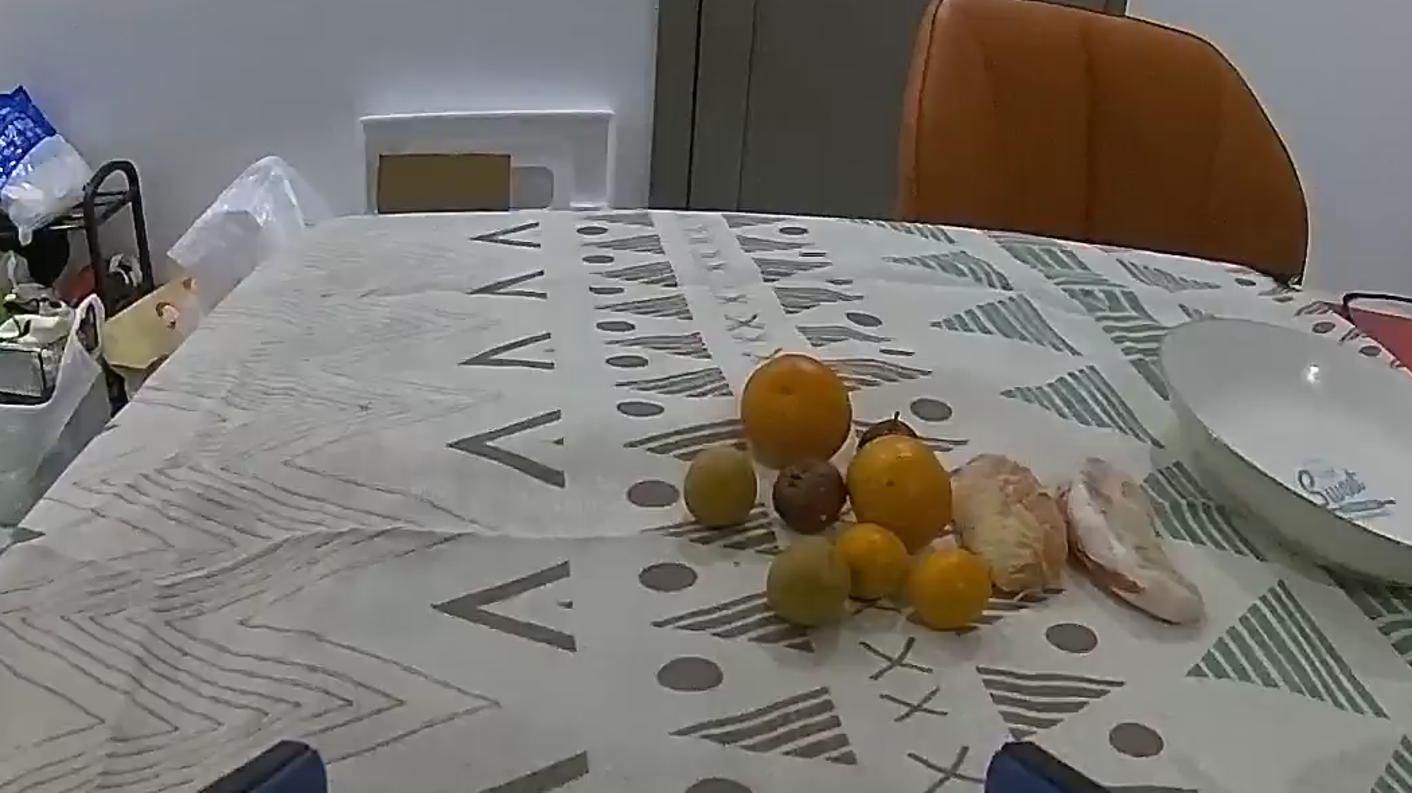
Question: Can you estimate how wide the green fruit at (807, 582) actually is? (Unit: cm)
Answer: Something like 2.6 centimeters.

Question: depth of the green fruit at (807, 582)
(Unit: cm)
Answer: Roughly 30.2 centimeters from the viewpoint.

